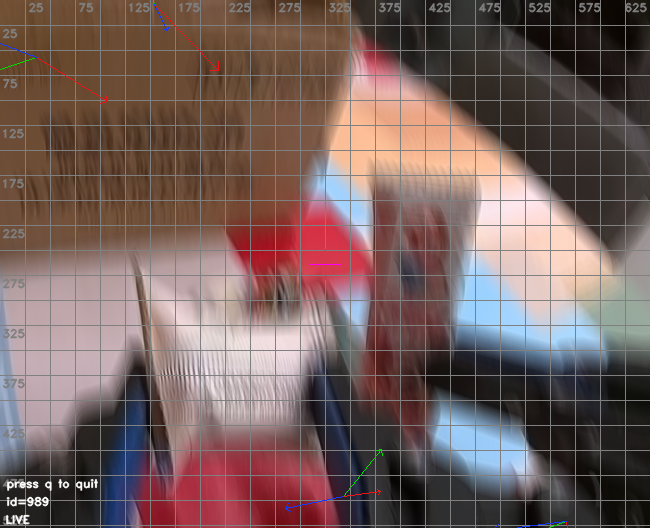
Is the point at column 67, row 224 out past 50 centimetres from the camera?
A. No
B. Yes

A

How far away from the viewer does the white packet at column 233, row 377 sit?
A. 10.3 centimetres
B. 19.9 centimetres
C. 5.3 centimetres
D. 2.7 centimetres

A

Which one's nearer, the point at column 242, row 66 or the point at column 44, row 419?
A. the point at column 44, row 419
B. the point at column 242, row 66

A

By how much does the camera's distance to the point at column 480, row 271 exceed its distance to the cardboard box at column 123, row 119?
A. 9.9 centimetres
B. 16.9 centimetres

B

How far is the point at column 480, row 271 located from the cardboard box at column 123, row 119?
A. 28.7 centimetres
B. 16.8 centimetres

A

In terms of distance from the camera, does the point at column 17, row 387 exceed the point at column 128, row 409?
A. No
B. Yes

B

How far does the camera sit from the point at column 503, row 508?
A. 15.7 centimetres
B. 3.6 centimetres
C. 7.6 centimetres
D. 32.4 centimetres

C

